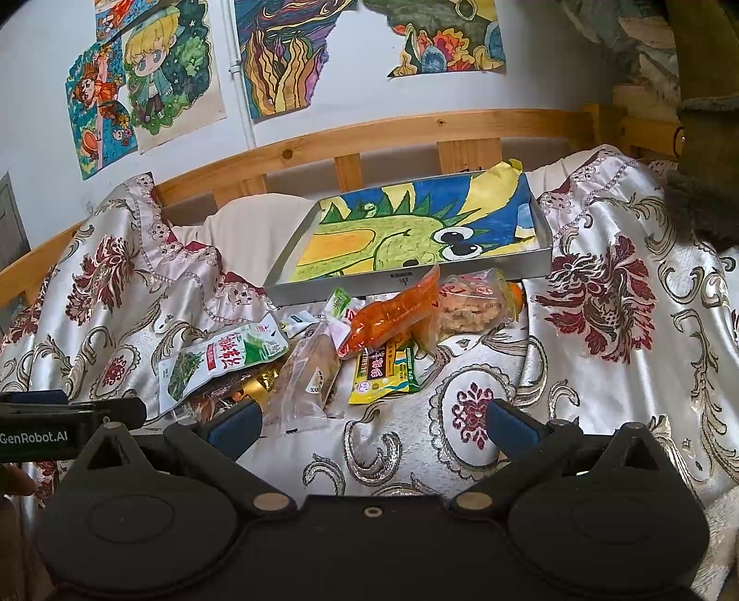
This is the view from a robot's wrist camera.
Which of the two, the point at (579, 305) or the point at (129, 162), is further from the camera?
point at (129, 162)
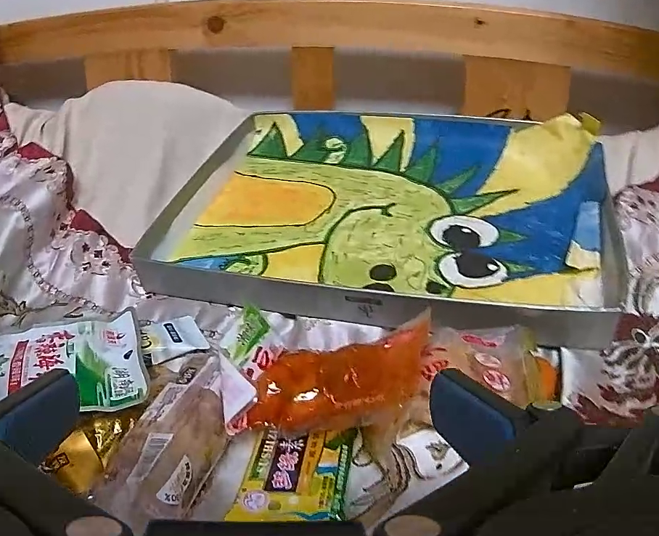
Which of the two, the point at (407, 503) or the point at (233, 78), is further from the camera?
point at (233, 78)
